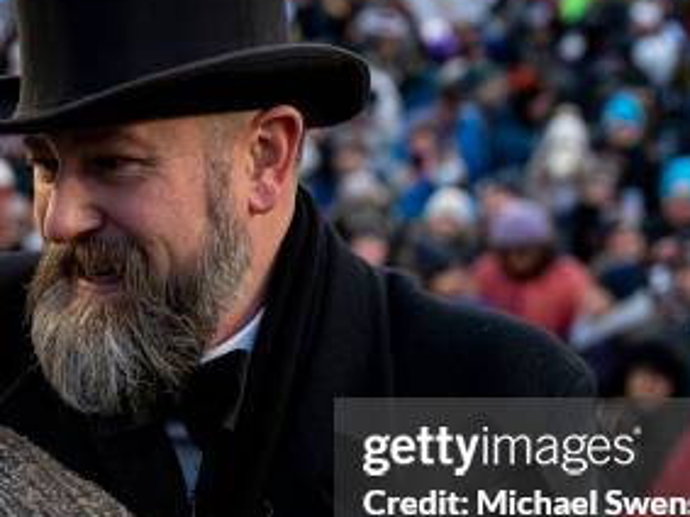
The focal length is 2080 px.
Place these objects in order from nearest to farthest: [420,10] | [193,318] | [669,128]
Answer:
1. [193,318]
2. [669,128]
3. [420,10]

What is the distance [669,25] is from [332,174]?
5071 mm

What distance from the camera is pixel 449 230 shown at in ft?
39.5

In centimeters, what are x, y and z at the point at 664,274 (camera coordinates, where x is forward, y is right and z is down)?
(1030, 156, 8)

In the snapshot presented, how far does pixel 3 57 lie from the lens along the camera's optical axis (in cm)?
1948

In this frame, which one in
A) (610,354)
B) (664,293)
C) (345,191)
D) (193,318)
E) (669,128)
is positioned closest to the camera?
(193,318)

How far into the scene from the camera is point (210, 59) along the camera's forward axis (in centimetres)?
256

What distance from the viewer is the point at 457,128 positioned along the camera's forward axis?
16692 millimetres

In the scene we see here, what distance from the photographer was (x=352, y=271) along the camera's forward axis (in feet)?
9.07

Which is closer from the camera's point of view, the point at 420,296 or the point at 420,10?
the point at 420,296

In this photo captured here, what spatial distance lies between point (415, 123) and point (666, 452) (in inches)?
492

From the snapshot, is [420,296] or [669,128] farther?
[669,128]

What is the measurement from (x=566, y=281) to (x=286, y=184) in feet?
24.3

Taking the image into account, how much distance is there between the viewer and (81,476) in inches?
102

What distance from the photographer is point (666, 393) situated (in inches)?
272

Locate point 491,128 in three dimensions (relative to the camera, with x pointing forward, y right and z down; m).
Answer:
(16.87, 1.17, -1.05)

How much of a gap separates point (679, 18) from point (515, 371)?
17596 mm

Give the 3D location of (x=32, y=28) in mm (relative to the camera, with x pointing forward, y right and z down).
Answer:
(2671, -403, -298)

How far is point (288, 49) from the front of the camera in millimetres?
2600

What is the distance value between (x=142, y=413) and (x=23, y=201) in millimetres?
10446

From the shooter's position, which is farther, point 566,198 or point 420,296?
point 566,198

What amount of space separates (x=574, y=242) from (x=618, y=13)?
7.03m

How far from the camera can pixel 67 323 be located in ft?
8.50
